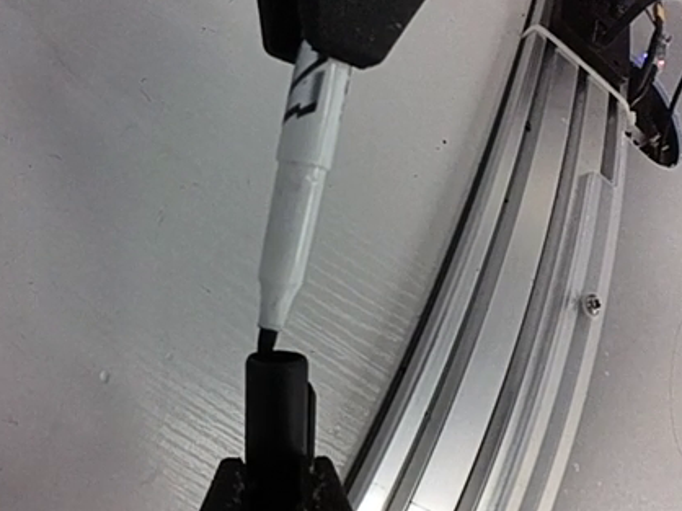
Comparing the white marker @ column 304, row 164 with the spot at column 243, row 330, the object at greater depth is the spot at column 243, row 330.
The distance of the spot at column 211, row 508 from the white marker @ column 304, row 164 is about 5.7cm.
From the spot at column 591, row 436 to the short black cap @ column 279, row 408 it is 20.6cm.
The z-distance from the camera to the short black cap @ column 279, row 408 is 9.1cm.
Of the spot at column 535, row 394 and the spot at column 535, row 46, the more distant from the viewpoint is the spot at column 535, row 46.
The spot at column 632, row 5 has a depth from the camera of 35.0cm.
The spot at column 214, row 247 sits 20.2cm from the camera.
